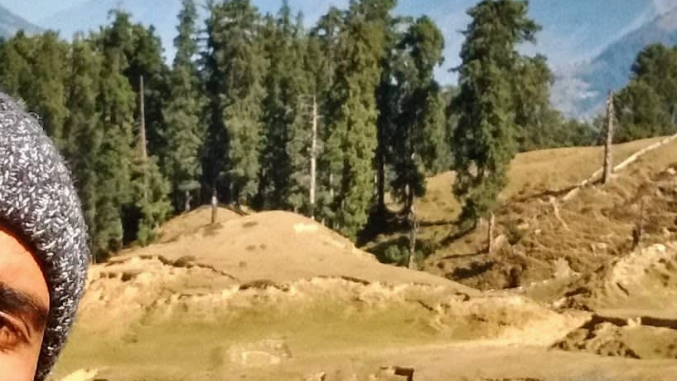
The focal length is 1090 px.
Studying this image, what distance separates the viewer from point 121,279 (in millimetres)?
35865

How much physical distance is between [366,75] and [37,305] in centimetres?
5090

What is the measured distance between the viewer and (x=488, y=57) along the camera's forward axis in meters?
50.3

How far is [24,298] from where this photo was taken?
1.86 m

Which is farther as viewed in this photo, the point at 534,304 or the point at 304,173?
the point at 304,173

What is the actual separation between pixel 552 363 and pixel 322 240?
1680 cm

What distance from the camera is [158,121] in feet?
191

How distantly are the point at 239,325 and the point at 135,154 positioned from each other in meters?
22.8

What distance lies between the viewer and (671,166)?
52660mm

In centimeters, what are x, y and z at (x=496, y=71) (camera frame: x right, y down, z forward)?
(713, -537, 5021)

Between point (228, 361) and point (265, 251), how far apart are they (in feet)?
29.1

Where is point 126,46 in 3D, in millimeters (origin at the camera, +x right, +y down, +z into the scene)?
(-11195, -7596, 57117)

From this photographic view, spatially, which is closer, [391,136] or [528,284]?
[528,284]

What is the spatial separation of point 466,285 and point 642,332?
64.3ft

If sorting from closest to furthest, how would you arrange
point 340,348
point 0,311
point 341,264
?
1. point 0,311
2. point 340,348
3. point 341,264

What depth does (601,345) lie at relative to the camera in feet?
97.6

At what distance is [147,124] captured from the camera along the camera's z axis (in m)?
58.8

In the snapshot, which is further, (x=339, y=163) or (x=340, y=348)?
(x=339, y=163)

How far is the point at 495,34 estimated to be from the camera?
49697 mm

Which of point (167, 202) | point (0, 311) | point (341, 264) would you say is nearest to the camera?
point (0, 311)

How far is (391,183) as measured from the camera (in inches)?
2335

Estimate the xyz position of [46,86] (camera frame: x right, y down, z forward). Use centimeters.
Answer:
(-1340, -476, 4952)

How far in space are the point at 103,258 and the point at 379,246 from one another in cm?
1368
